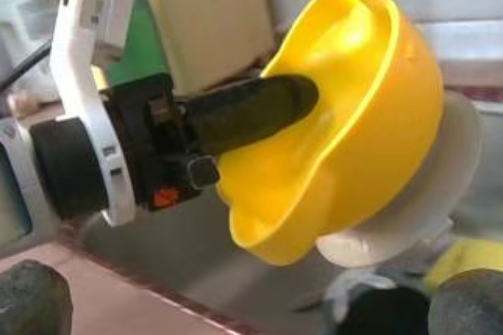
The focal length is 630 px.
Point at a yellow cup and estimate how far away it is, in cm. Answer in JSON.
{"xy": [310, 182], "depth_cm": 23.5}
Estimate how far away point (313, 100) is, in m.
0.320
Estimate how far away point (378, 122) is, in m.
0.235
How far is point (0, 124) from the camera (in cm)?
27.0
